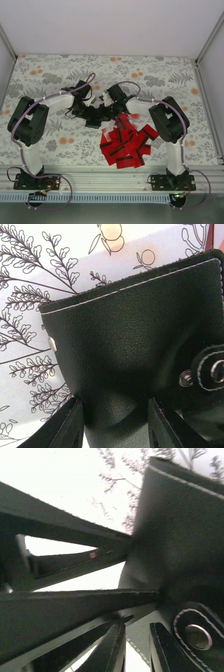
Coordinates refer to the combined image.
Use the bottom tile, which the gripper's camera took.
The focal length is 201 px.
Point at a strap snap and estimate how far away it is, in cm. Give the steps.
Position in the image: (198, 635)
Edges: (185, 630), (211, 645)
Apparent size = √((211 − 185)² + (645 − 630)²) = 30 px
Real size ≈ 1.1 cm
Depth = focal length × real size / apparent size = 201 × 1.1 / 30 = 7.4 cm
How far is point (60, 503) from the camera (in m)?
0.200
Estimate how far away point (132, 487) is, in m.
0.118
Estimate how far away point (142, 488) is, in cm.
9.0
